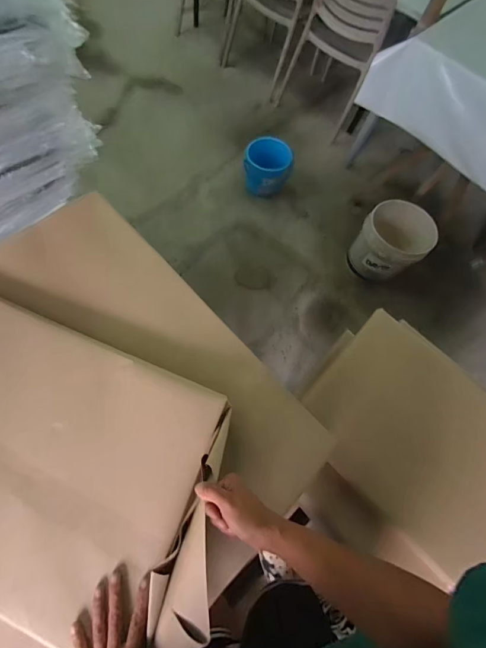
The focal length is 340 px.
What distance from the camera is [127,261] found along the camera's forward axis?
2.189 feet

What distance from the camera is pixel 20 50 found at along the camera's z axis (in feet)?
1.470

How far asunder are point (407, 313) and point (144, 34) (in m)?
2.376

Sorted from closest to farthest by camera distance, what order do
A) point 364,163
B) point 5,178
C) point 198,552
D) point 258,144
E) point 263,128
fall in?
point 198,552 → point 5,178 → point 258,144 → point 364,163 → point 263,128

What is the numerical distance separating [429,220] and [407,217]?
0.098 meters

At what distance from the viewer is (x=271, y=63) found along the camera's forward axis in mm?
2163

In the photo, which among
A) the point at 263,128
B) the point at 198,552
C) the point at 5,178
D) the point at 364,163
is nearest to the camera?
the point at 198,552

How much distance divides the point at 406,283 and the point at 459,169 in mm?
544

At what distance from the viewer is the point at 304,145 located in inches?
81.58

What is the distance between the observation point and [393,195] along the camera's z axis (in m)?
1.796

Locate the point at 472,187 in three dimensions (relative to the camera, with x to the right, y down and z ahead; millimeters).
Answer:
(1001, -614, 1533)

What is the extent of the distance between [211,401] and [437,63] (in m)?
1.469

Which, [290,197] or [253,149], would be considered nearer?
[253,149]

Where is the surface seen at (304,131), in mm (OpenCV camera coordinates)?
(386, -1238, 2089)

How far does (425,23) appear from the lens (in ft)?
4.055

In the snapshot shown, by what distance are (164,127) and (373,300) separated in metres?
1.633

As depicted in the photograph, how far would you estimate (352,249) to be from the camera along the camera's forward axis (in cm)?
165.3

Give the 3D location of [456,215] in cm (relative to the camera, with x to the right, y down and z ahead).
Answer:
(102.9, -54.0, 170.3)

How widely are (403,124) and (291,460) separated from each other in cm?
152.4

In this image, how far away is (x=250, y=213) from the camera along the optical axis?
176.1cm

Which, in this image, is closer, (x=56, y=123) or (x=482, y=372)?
(x=56, y=123)

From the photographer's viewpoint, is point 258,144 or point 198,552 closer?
point 198,552

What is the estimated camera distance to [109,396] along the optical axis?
565 mm
